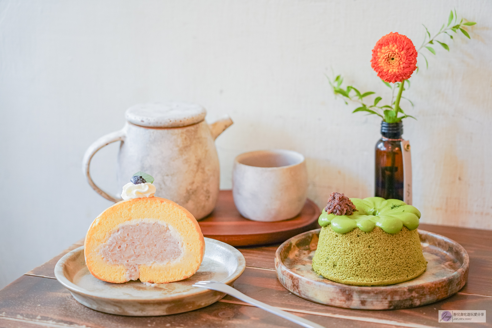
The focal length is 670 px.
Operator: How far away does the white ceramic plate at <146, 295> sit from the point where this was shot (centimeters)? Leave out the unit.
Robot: 57.2
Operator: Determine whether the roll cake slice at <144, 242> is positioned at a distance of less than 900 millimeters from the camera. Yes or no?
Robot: yes
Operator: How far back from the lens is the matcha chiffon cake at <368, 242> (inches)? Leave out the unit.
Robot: 22.9
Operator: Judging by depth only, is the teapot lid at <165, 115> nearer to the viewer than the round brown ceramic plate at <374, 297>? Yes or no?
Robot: no
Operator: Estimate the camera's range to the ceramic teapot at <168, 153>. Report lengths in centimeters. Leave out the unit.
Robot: 68.8
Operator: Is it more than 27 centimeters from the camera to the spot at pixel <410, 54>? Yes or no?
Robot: yes
